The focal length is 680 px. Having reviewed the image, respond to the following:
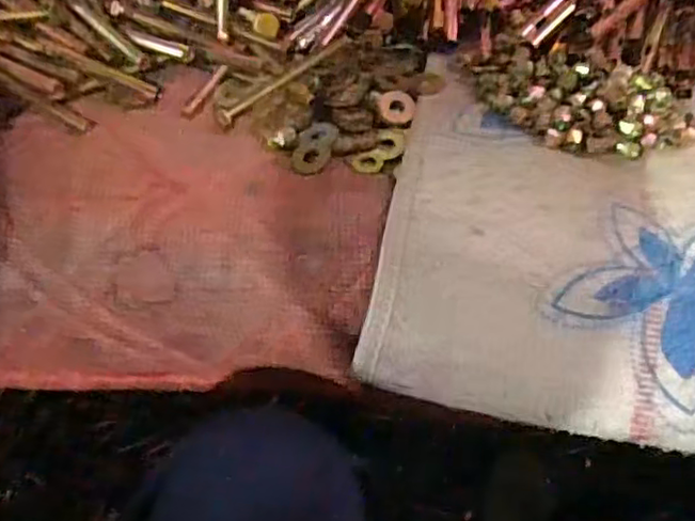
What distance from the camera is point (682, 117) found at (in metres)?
0.44

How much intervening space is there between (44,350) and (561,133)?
0.35 metres

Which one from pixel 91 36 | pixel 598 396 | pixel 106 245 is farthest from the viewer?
pixel 91 36

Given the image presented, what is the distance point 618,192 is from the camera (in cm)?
40.8

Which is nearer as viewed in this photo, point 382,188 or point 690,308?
point 690,308

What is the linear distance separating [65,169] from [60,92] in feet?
0.20

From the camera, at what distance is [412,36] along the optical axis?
494 mm

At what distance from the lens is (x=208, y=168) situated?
41.9cm

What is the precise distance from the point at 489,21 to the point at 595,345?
0.866 ft

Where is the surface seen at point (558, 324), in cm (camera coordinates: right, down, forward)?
(11.4, 3.4, 36.2)

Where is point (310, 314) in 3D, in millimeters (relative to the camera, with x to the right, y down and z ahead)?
(-21, 31, 396)

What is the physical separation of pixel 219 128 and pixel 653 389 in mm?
303

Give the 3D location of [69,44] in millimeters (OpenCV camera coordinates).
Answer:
(-187, -146, 471)

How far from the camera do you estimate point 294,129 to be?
1.456 ft

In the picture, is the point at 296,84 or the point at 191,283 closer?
the point at 191,283

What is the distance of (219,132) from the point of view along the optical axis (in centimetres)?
44.4

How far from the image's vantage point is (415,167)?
16.34 inches

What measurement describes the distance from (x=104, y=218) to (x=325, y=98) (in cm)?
16.2

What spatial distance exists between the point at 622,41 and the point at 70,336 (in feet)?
1.38

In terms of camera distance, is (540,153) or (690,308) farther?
(540,153)

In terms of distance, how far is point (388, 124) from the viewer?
0.45 metres

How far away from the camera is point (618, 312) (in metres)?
0.36

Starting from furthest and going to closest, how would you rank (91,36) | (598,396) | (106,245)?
1. (91,36)
2. (106,245)
3. (598,396)
